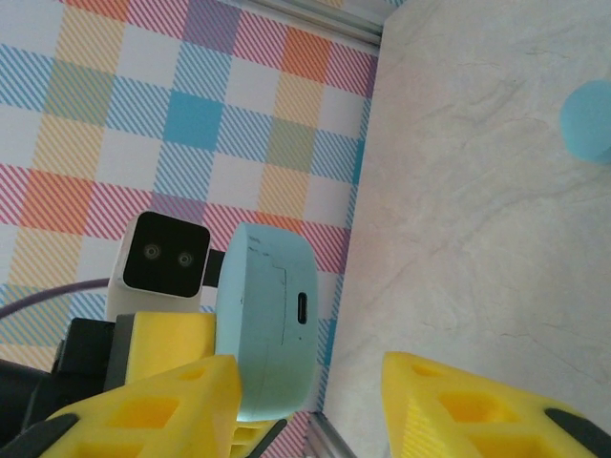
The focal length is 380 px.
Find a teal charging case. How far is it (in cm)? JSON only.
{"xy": [268, 290], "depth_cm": 10.1}
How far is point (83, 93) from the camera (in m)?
0.584
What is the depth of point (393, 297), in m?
0.500
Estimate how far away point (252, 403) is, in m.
0.097
